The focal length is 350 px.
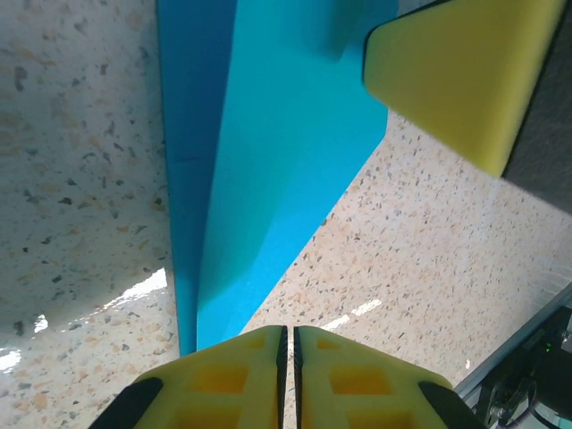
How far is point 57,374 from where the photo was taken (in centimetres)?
9.9

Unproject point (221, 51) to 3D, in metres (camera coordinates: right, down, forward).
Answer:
(-0.019, -0.047, 0.100)

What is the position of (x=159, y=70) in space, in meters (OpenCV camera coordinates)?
(-0.034, -0.038, 0.092)

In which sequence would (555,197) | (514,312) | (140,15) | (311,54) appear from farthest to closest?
(514,312) > (311,54) > (140,15) > (555,197)

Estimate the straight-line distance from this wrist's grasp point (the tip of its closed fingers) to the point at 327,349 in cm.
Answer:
2.1

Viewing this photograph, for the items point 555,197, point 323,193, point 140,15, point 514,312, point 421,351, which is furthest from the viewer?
point 514,312

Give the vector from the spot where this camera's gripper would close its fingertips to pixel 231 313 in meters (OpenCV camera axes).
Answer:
(-0.021, 0.003, 0.036)

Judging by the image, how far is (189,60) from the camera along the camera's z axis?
9.5cm

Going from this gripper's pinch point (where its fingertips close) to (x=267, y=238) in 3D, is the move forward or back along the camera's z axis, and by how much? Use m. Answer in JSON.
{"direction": "forward", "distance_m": 0.036}

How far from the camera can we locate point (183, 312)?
117 mm

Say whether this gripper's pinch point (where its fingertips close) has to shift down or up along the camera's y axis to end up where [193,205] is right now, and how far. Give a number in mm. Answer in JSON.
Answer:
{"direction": "up", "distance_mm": 37}

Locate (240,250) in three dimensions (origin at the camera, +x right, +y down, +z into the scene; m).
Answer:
(-0.016, 0.013, 0.123)

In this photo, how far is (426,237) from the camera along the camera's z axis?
196mm

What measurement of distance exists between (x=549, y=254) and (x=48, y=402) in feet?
1.352

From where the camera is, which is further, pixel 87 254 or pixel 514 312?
pixel 514 312

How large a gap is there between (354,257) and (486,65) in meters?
0.112

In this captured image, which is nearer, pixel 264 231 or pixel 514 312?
pixel 264 231

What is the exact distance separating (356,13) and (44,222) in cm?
11.9

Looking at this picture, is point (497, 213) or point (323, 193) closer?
point (323, 193)

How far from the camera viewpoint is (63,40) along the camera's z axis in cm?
7.9

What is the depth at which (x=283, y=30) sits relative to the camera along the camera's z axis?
109 mm

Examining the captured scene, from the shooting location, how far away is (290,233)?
13.5cm

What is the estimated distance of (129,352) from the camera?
110 mm

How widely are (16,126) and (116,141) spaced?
0.021 metres

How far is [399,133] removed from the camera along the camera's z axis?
157 millimetres

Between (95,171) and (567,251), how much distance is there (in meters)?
0.466

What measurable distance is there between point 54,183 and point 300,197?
0.259 ft
